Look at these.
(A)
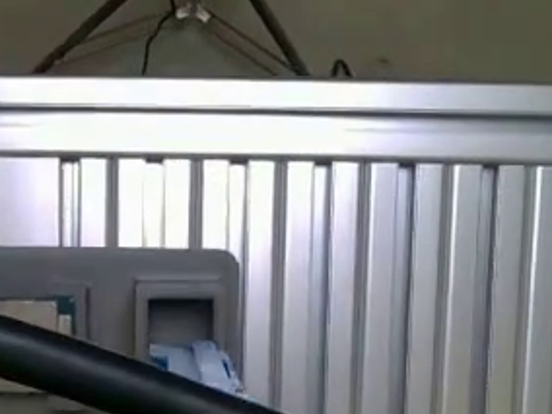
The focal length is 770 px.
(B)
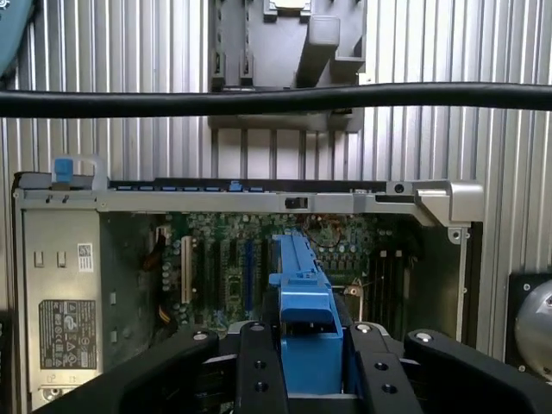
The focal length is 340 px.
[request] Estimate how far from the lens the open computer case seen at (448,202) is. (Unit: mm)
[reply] It's about 302 millimeters away.
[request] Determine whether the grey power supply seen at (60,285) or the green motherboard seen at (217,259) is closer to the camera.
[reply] Pretty sure it's the grey power supply.
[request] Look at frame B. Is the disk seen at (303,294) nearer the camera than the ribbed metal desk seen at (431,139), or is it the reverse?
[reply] The disk, by the look of it.
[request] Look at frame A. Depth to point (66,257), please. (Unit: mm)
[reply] The depth is 347 millimeters.
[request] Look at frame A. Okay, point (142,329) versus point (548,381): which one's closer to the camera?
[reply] The nearer one is point (142,329).
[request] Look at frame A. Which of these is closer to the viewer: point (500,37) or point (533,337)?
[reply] Point (533,337), it seems.
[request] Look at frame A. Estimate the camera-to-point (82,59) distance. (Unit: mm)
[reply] It's roughly 1131 millimeters from the lens.
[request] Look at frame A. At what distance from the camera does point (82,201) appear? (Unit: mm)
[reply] 356 millimeters.
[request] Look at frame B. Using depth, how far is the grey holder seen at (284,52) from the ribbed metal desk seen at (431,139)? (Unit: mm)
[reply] Just about 233 millimeters.
